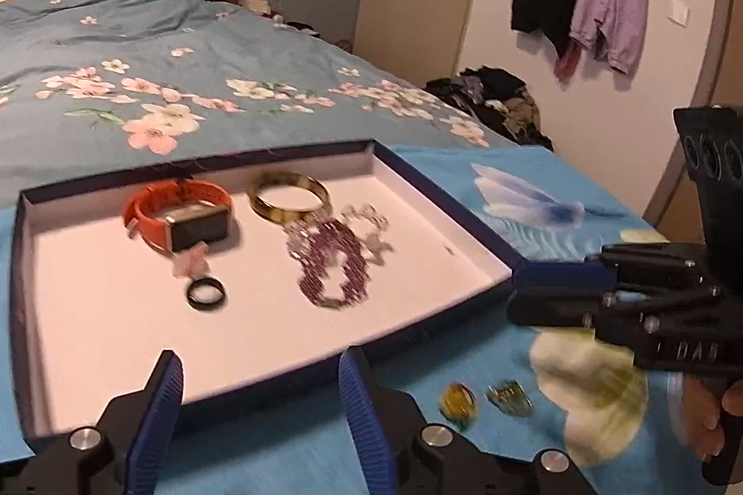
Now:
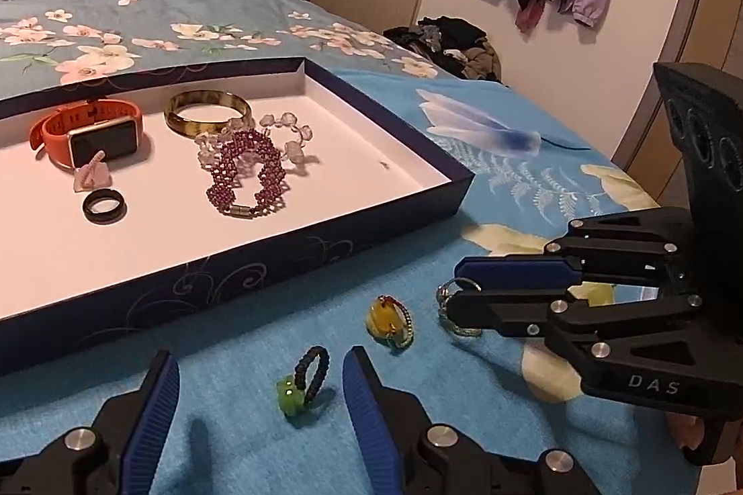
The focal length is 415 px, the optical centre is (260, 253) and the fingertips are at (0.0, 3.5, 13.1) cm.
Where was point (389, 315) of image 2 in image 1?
[459, 399]
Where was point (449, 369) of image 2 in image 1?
[503, 440]
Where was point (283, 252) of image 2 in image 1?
[375, 347]
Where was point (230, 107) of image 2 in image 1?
[307, 189]
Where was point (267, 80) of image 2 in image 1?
[339, 161]
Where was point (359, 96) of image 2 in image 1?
[424, 181]
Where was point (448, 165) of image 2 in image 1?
[508, 254]
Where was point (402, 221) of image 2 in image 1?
[468, 309]
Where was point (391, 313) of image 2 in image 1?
[460, 397]
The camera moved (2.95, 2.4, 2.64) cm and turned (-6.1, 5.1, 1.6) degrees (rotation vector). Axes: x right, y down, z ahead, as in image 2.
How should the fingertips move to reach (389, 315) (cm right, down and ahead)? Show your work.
Same point in image 1: (459, 399)
Lens distortion: too large to triangulate
Depth: about 17.0 cm
Right of the camera: about 5.5 cm
Down from the camera: about 2.7 cm
From the fingertips = (right, down, depth) - fingertips = (5.5, 2.7, 17.0) - (0.0, 3.5, 13.1) = (5.5, -0.8, 3.9) cm
Would the fingertips close on that exact spot? no
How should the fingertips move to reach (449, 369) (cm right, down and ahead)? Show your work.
Same point in image 1: (503, 440)
Lens distortion: too large to triangulate
Depth: about 16.2 cm
Right of the camera: about 8.2 cm
Down from the camera: about 5.0 cm
From the fingertips = (right, down, depth) - fingertips = (8.2, 5.0, 16.2) - (0.0, 3.5, 13.1) = (8.2, 1.5, 3.1) cm
Would the fingertips close on that exact spot? no
